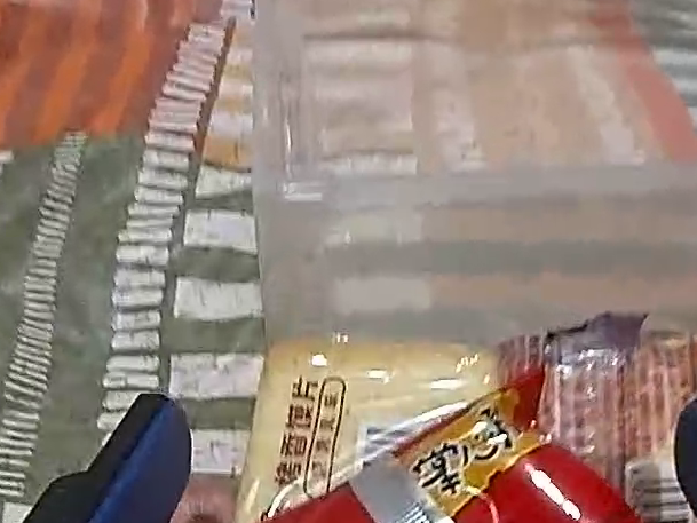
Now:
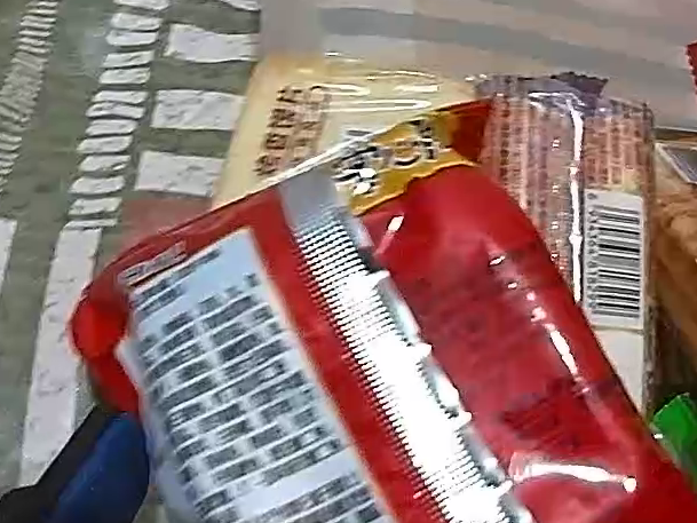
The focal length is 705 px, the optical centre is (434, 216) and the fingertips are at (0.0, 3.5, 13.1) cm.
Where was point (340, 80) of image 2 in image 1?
[356, 366]
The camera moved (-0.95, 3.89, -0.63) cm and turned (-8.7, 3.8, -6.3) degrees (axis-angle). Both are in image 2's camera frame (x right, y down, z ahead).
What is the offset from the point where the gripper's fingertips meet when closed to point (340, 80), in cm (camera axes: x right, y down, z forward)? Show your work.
Same point in image 1: (356, 366)
Lens distortion: small
Corrected for the turn = (356, 366) rotated by (8.7, -3.8, 6.3) degrees = (300, 246)
Disparity in y = 246 − 80 = 166 px
Pixels from centre = 246 − 216 = 30 px
Depth = (focal length × move down − pixels from centre × move ahead) ÷ disparity = (705 × 3.89 − 30 × (-0.63)) ÷ 166 = (2742.45 − (-18.9)) ÷ 166 = 2761.35 ÷ 166 = 16.6 cm
Right of the camera = (x − centre x) × depth ÷ focal length = (340 − 434) × 16.6 ÷ 705 = -2.2 cm
Down from the camera = (y − centre y) × depth ÷ focal length = (80 − 216) × 16.6 ÷ 705 = -3.2 cm
Offset = (right, down, depth) − fingertips = (-2.2, -3.2, 16.6) − (0.0, 3.5, 13.1) = (-2.2, -6.7, 3.5) cm
Between the fingers? no
